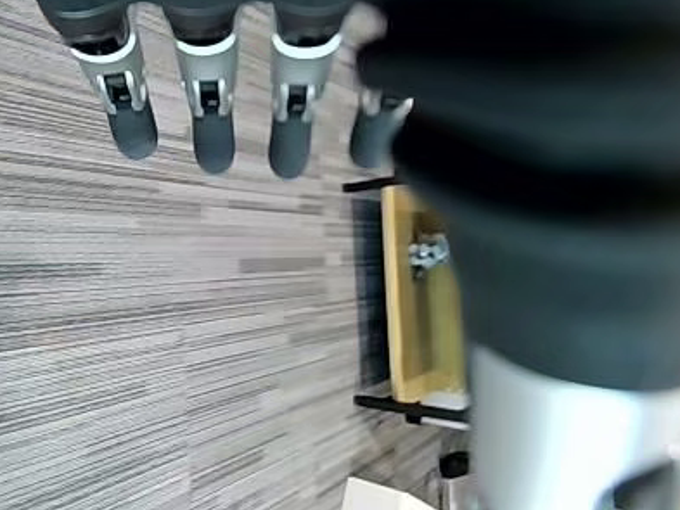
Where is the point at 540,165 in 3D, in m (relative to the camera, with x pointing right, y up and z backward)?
(0.022, 0.010, -0.061)

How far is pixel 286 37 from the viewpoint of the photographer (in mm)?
120

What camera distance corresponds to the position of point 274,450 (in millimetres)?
1036

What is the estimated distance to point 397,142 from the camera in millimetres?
77

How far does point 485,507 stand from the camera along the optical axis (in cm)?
10.7

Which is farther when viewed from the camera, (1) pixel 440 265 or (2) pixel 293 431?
(1) pixel 440 265

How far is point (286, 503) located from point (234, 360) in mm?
329

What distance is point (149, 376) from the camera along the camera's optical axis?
80.7 cm

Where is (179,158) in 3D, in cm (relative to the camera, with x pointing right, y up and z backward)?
(-26.1, 15.7, -85.6)

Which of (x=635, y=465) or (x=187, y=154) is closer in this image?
(x=635, y=465)

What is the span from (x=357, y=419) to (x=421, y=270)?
39.0 centimetres

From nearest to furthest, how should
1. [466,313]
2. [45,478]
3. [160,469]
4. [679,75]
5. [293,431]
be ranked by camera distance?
1. [679,75]
2. [466,313]
3. [45,478]
4. [160,469]
5. [293,431]

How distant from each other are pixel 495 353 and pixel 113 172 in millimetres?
769

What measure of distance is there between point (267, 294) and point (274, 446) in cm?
29.1

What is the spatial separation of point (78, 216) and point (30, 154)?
10.2 centimetres

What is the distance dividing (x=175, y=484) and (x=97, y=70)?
2.792 feet

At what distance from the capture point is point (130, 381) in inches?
30.61

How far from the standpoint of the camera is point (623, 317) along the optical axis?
0.223 feet

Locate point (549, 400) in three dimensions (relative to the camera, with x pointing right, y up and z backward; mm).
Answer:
(30, -21, -83)

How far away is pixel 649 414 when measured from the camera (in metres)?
0.080

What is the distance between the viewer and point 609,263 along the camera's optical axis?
2.47 inches

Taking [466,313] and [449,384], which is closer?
[466,313]

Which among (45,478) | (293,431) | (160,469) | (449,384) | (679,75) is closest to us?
(679,75)
